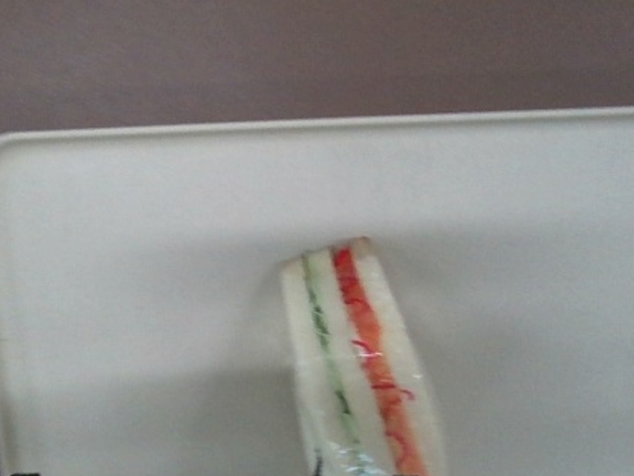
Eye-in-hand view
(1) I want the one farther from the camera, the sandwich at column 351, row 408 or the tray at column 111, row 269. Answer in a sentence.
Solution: Ranking the sandwich at column 351, row 408 and the tray at column 111, row 269 by depth, the farther comes out as the tray.
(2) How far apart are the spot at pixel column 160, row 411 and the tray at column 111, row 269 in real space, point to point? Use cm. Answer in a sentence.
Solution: The actual distance between the spot at pixel column 160, row 411 and the tray at column 111, row 269 is close to 8.1 cm.
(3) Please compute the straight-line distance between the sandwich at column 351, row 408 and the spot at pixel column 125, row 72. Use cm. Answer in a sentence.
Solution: The 3D distance between the sandwich at column 351, row 408 and the spot at pixel column 125, row 72 comes to 18.6 cm.
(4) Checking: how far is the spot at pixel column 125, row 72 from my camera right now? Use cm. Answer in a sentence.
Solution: The picture puts the spot at pixel column 125, row 72 at a depth of 28.0 cm.
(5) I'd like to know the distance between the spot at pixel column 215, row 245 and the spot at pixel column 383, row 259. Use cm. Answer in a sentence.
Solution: The estimated distance from the spot at pixel column 383, row 259 to the spot at pixel column 215, row 245 is 8.7 cm.
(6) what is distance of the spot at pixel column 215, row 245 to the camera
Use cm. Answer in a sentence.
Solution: The camera's distance to the spot at pixel column 215, row 245 comes out to 29.7 cm.
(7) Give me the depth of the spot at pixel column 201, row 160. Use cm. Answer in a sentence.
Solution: The depth of the spot at pixel column 201, row 160 is 29.0 cm.
